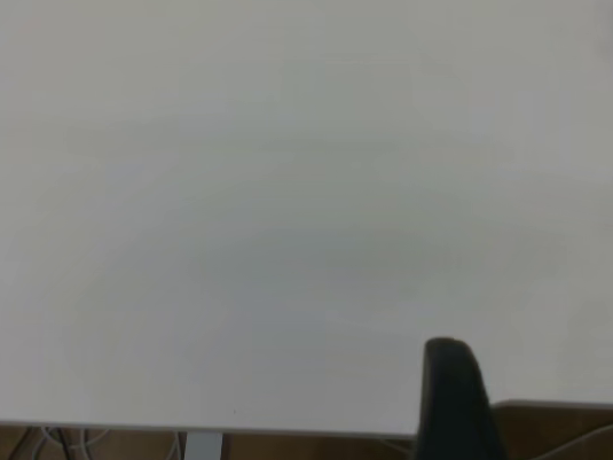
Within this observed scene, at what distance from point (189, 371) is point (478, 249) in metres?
0.221

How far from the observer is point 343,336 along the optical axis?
1.586ft

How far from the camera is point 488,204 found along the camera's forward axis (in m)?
0.522

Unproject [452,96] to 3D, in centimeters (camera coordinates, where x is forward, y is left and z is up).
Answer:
(56.4, -11.8, 10.8)

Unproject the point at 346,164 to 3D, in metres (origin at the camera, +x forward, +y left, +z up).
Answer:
(0.541, -0.031, 0.051)

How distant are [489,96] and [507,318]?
0.186m

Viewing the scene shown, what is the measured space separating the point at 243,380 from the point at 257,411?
23mm

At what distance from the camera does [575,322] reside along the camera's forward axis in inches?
18.97

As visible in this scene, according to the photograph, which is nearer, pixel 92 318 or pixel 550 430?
pixel 92 318

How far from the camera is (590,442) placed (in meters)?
1.559

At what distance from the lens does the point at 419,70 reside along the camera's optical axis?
57.6 centimetres

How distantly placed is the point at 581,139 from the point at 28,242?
424mm

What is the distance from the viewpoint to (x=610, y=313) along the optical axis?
1.587ft

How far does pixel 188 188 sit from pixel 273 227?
0.240 feet

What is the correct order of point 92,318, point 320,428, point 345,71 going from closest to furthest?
point 320,428 → point 92,318 → point 345,71

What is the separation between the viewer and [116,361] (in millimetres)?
481

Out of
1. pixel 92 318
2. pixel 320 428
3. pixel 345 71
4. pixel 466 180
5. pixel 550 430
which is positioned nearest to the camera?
pixel 320 428

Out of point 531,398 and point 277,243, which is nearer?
point 531,398

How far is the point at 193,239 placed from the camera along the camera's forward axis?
1.701ft

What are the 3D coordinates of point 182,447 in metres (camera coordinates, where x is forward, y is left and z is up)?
(1.849, 0.320, -0.566)

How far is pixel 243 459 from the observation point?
1656mm

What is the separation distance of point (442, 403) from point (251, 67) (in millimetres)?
510
